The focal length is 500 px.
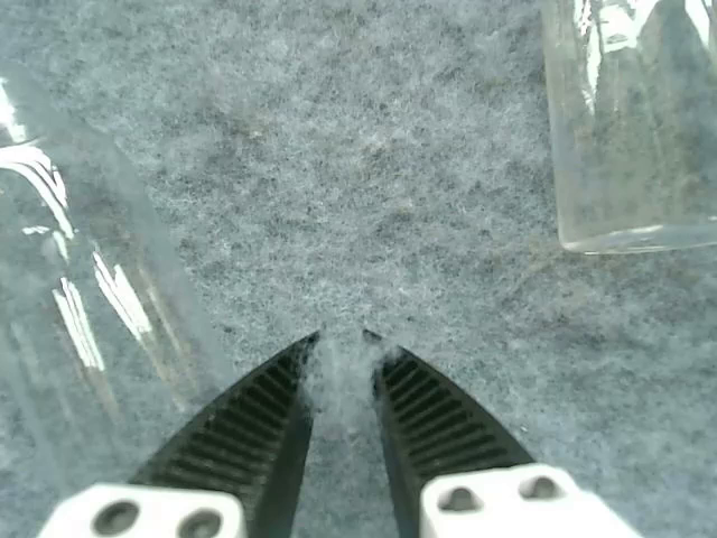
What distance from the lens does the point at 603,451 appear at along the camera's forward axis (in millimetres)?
131

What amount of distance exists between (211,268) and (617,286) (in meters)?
0.11

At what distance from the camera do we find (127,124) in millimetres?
143

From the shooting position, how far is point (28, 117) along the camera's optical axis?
150mm

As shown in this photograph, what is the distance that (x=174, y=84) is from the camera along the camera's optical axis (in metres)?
0.14

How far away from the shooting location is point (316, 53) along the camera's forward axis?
143 mm

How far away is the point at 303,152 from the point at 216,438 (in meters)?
0.08

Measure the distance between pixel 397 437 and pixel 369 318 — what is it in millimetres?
36

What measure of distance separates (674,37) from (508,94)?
4.9 centimetres

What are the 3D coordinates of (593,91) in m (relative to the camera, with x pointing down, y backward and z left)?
(-0.048, -0.139, -0.064)

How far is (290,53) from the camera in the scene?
0.14 meters

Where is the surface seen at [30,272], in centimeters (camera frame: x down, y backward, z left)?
(0.1, -14.8, 9.6)

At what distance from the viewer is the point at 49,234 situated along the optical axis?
0.15m

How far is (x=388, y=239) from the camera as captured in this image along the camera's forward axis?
0.14 m

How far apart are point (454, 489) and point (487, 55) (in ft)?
0.37

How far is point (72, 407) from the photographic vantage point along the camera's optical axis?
0.14m

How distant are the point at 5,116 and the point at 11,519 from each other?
0.12 meters

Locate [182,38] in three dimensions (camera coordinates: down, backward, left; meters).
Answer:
(-0.065, -0.144, 0.050)
